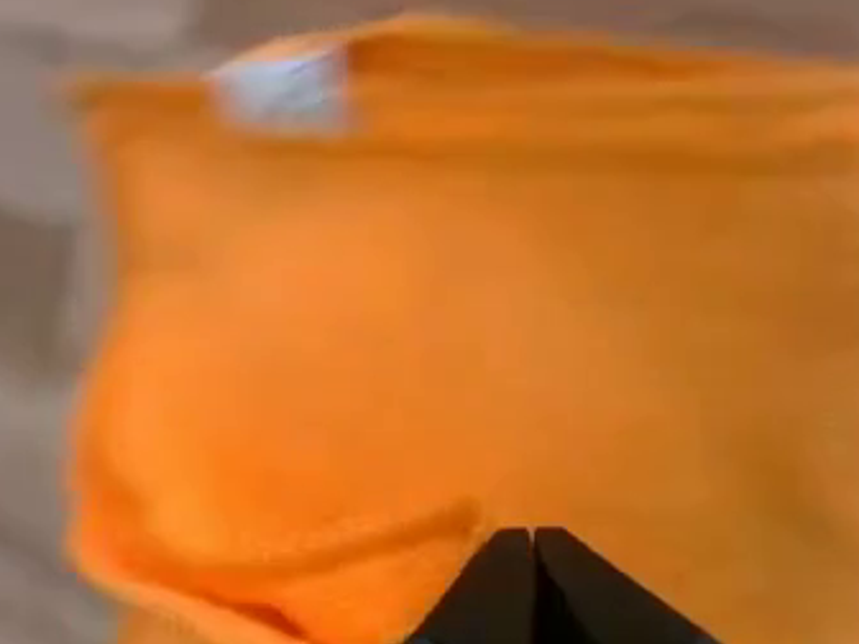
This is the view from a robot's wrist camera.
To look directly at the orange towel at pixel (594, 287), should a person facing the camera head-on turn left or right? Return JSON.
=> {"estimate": "left"}
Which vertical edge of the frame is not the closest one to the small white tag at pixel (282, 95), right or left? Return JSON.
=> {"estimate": "right"}
